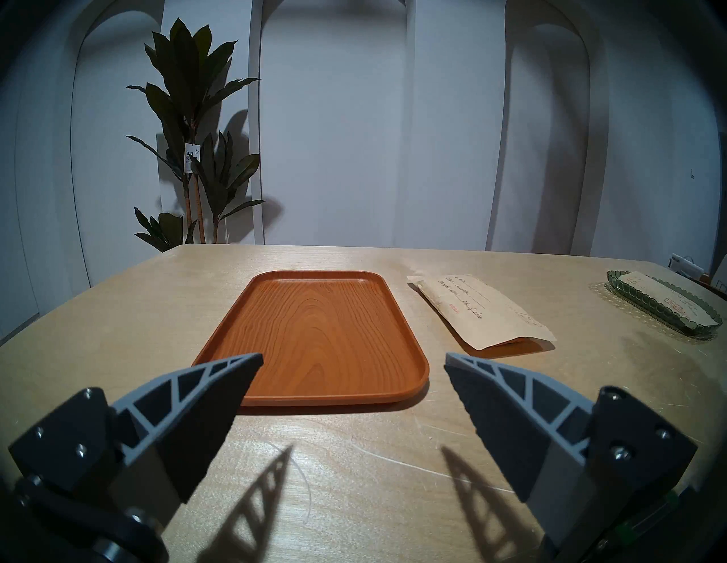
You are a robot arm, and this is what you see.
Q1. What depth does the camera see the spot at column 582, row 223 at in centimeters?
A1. 174.3

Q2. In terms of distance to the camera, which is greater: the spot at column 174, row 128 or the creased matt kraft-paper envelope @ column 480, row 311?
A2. spot at column 174, row 128

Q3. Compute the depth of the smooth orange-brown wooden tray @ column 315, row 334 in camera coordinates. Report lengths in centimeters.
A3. 24.8

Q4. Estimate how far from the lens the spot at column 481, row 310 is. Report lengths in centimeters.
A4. 26.5

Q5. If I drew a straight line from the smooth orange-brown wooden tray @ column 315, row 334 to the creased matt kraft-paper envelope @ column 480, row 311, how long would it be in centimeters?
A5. 16.0

